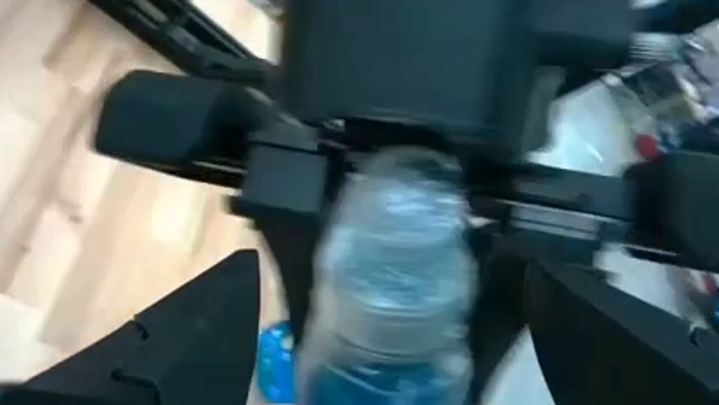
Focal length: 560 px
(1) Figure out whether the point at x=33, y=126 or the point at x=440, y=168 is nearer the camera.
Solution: The point at x=440, y=168.
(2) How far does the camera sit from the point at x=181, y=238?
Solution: 19.0 inches.
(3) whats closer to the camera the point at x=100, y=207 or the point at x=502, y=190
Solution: The point at x=502, y=190.
